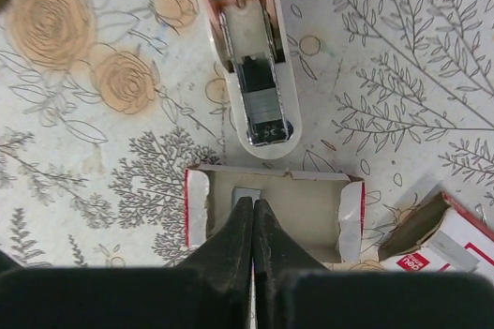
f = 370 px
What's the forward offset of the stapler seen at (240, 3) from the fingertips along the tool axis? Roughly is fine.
Looks like 4 centimeters.
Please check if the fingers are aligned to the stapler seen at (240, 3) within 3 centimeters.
no
